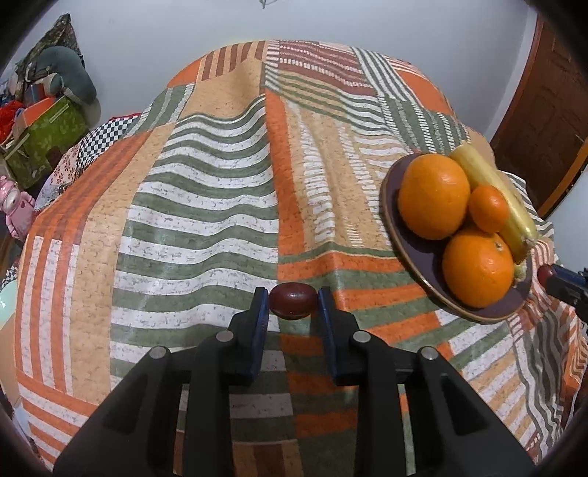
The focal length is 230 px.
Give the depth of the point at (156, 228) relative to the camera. 141 mm
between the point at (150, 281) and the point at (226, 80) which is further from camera The point at (226, 80)
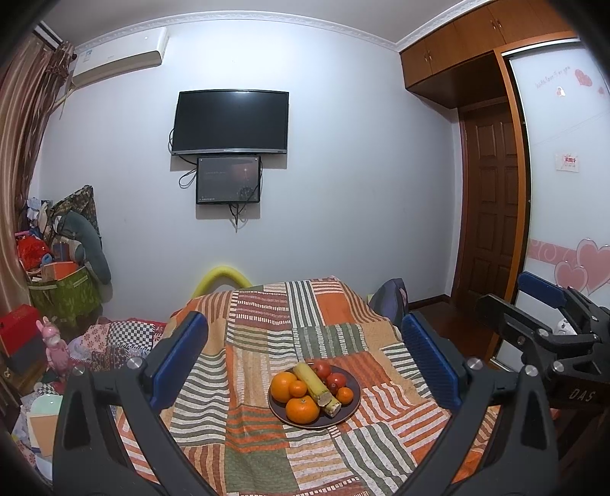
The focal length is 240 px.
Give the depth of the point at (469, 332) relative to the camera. 1540 mm
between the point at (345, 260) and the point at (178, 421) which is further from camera The point at (345, 260)
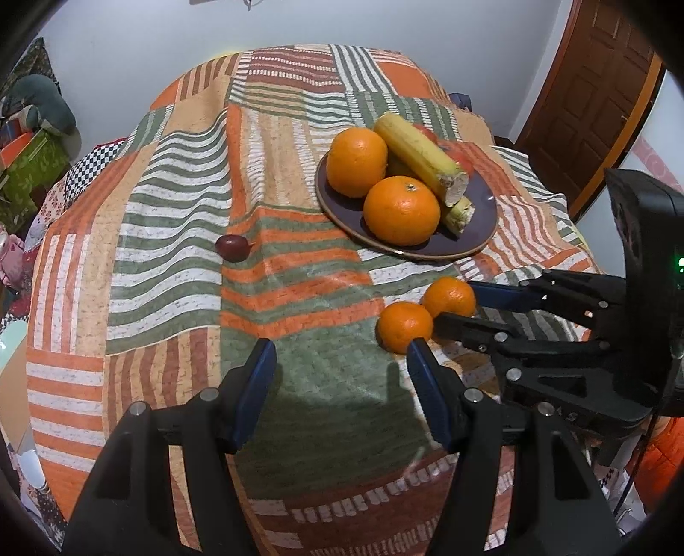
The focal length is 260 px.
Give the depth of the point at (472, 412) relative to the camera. 64 mm
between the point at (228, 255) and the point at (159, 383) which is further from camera The point at (228, 255)
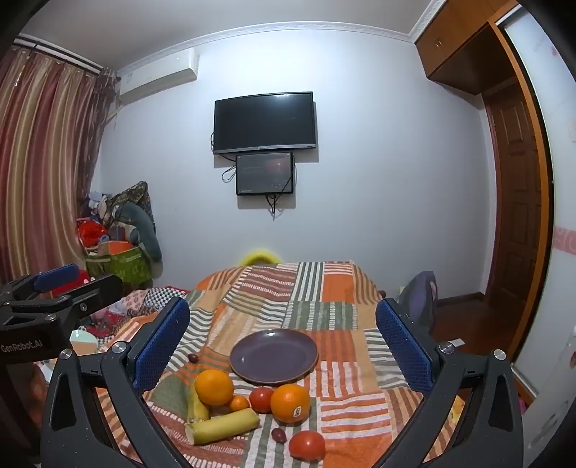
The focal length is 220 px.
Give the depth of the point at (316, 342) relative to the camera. 494 mm
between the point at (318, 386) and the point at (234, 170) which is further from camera The point at (234, 170)
